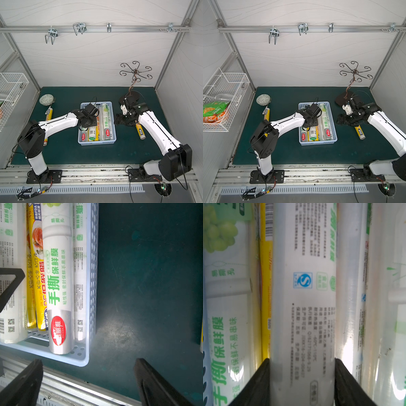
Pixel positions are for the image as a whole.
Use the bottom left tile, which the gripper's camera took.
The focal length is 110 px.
how far is the white roll @ (17, 305) in front of gripper along the direction its pointing
In millimetres, please.
=> About 130 millimeters
Give the horizontal offset in the image from the fingertips to the white roll @ (17, 305). In millimetres, please.
=> 137 millimeters to the left
